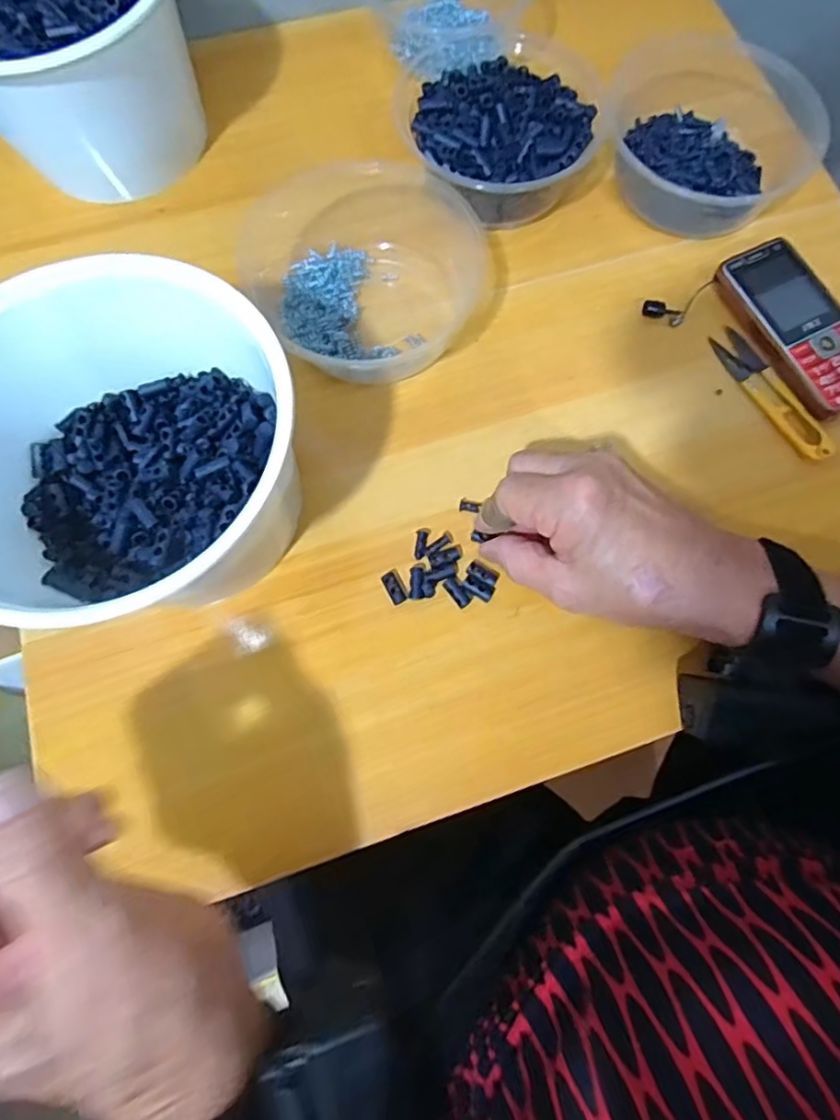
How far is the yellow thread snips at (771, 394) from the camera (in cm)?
39.8
